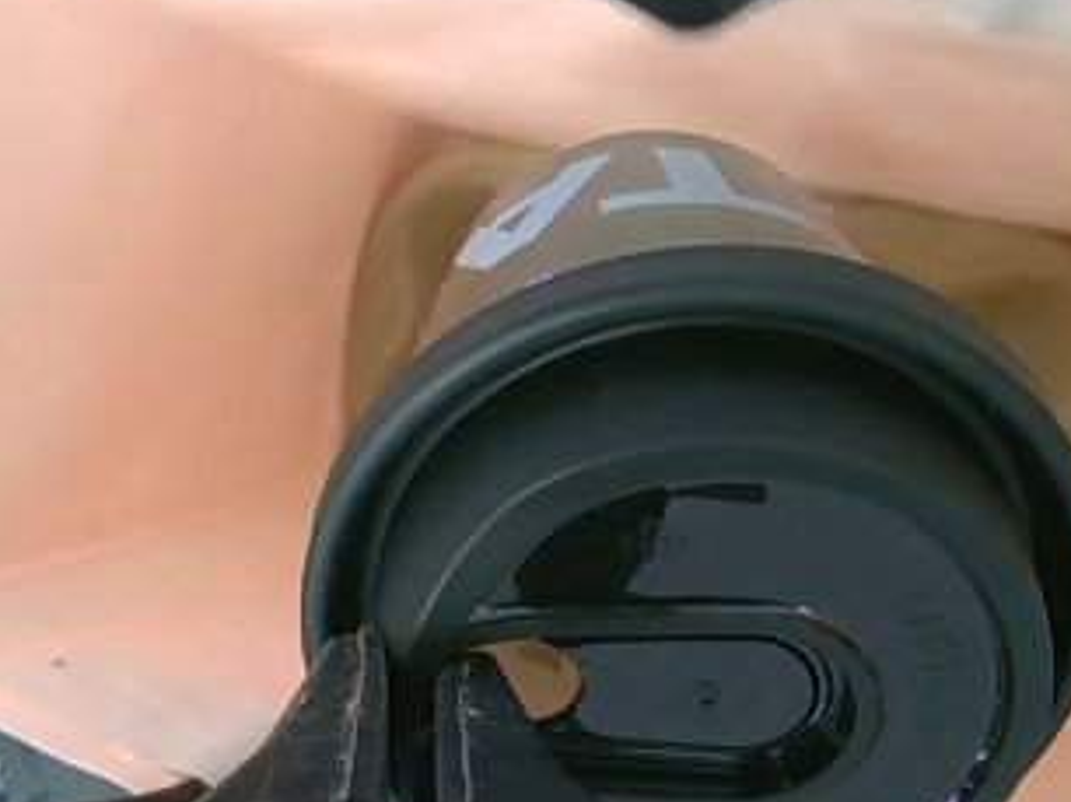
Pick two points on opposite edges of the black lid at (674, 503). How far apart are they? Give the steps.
True span ≈ 7.5 cm
Endpoints: (423, 353), (1052, 728)
Span in the image = sqrt((1052 - 423)^2 + (728 - 353)^2) = 732 px
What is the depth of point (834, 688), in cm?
14.1
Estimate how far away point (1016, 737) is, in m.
0.14
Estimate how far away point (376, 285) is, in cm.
41.0
